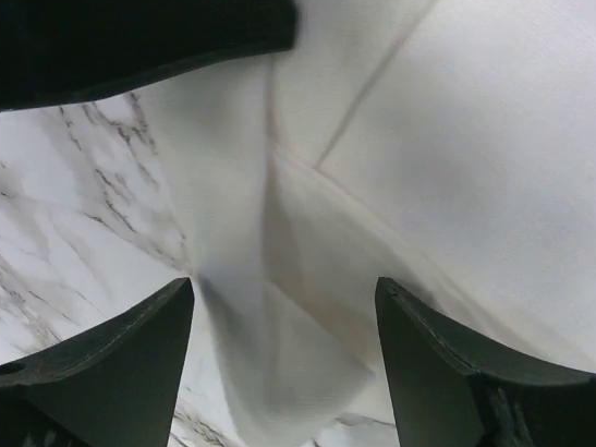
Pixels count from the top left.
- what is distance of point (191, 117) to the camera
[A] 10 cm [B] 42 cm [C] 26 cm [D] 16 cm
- D
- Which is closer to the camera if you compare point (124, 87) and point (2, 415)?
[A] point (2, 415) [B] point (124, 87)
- A
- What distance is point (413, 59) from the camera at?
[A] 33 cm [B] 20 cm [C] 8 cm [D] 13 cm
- D
